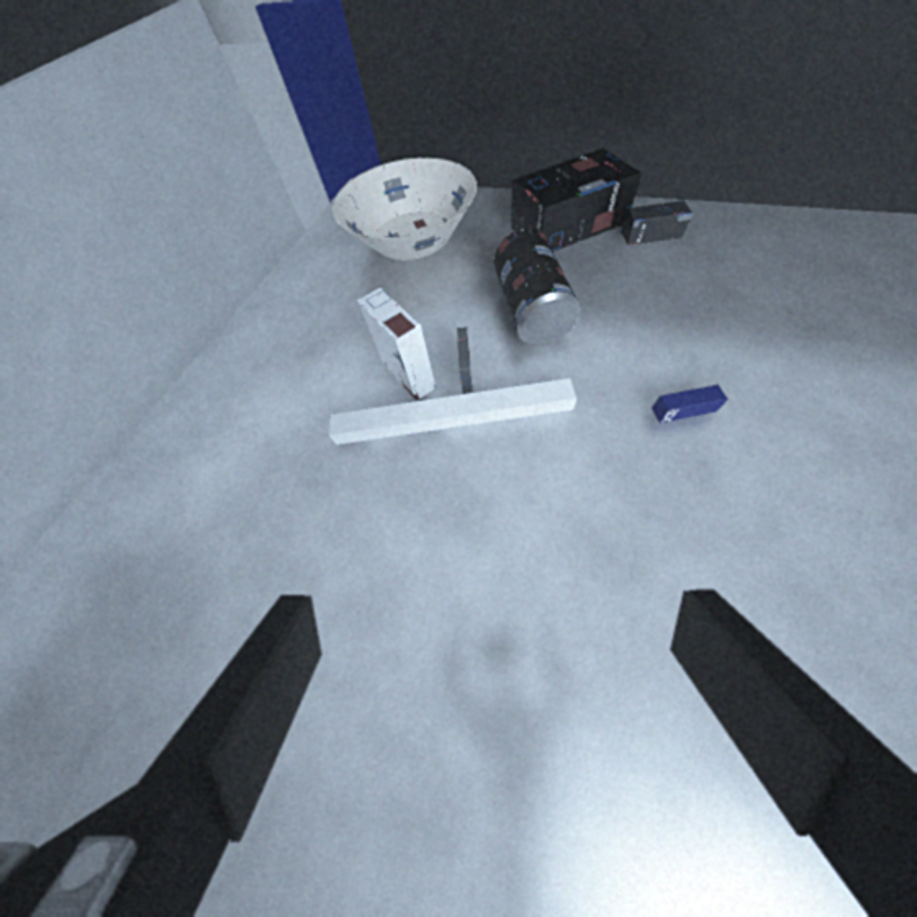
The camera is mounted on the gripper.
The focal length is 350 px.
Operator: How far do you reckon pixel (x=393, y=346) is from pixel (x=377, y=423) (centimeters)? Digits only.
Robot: 7.5
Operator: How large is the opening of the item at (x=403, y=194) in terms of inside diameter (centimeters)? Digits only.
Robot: 19.4
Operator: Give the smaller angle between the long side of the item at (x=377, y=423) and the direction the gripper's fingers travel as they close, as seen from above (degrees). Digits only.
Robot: 6
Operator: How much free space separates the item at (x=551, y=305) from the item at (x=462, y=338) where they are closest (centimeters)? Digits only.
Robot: 5.2
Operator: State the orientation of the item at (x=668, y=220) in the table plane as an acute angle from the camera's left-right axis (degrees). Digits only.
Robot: 3
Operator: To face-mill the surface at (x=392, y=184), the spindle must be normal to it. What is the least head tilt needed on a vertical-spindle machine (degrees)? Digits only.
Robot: 52
